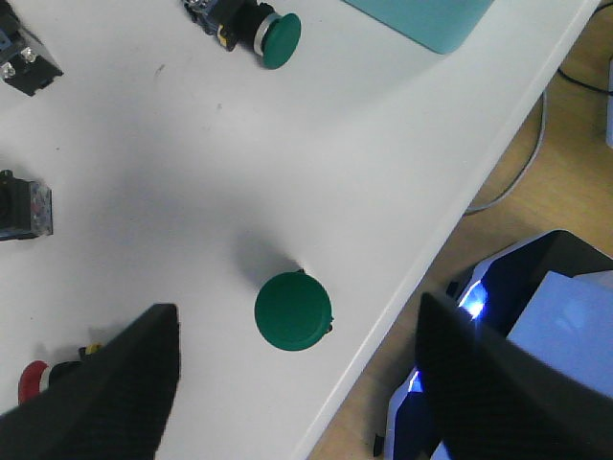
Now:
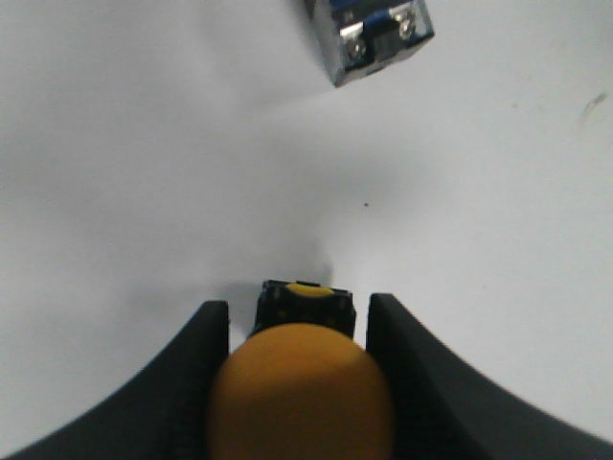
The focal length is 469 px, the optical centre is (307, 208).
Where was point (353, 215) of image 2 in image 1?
[56, 148]
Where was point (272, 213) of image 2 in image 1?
[11, 159]
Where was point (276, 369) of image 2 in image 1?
out of view
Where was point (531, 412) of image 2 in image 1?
on the gripper
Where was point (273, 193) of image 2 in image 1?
[10, 148]
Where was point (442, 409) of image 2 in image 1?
on the gripper
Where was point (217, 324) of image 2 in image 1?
on the gripper
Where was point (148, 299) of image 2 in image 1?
out of view
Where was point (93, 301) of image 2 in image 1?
out of view
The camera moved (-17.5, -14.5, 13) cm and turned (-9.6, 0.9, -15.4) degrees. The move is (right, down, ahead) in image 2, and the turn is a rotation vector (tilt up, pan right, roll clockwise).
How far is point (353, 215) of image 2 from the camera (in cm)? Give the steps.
Same point in image 1: (56, 148)
Lens distortion: small
Corrected for the turn = (56, 148) rotated by (9.6, -0.9, 15.4) degrees = (71, -5)
Shift in x = 71 - 353 = -282 px
Pixels from centre = 71 - 307 = -236 px
Depth = (focal length * move right - pixels from centre * move ahead) / shift = (469 * (-17.5) - (-236) * 13) / (-282) = (-8207.5 - (-3068)) / (-282) = -5139.5 / (-282) = 18.2 cm
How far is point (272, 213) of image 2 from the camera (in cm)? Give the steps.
Same point in image 1: (11, 159)
Lens distortion: small
Corrected for the turn = (11, 159) rotated by (9.6, -0.9, 15.4) degrees = (22, -6)
Shift in x = 22 - 272 = -250 px
Pixels from centre = 22 - 307 = -285 px
Depth = (focal length * move right - pixels from centre * move ahead) / shift = (469 * (-17.5) - (-285) * 13) / (-250) = (-8207.5 - (-3705)) / (-250) = -4502.5 / (-250) = 18.0 cm
